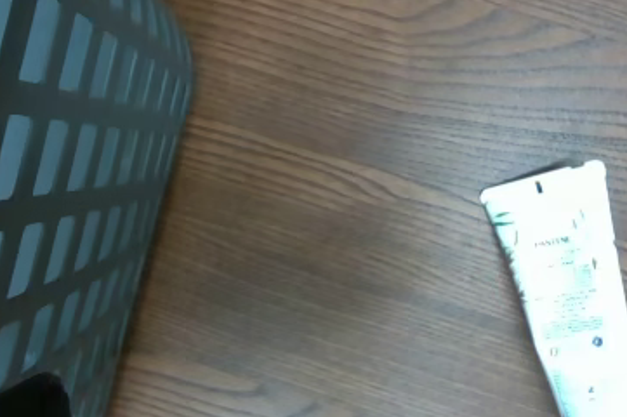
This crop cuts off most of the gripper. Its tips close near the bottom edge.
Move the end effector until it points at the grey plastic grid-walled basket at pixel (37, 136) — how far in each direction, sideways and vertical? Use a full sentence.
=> You point straight at the grey plastic grid-walled basket at pixel (37, 136) after moving 3.9 inches to the left and 0.6 inches up.
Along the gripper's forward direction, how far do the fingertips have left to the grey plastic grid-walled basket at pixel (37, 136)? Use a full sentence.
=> In the pointing direction, the distance still to close between the jaws and the grey plastic grid-walled basket at pixel (37, 136) is 3.8 inches.
